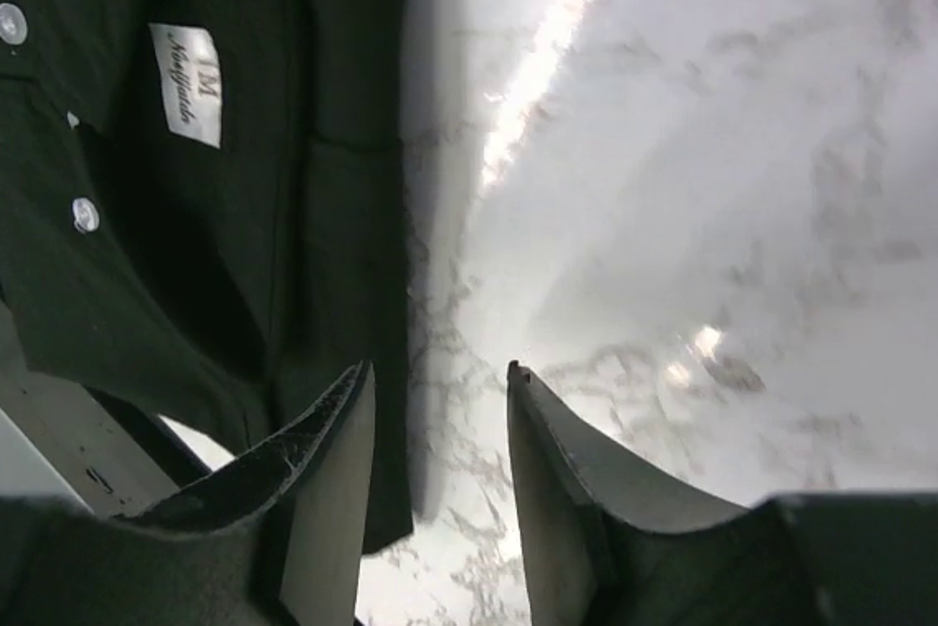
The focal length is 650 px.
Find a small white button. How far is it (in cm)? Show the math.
Position in the image: (12, 25)
Edges: (11, 4), (11, 45)
Size in pixels = 45 - 4 = 41 px
Physical size ~ 1.3 cm
Distance = focal length * physical size / size in pixels = 650 * 1.3 / 41 = 20.6 cm
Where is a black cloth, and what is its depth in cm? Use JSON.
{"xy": [240, 273], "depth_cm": 20.0}
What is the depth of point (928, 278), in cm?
12.6
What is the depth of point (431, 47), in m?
0.165
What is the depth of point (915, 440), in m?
0.138
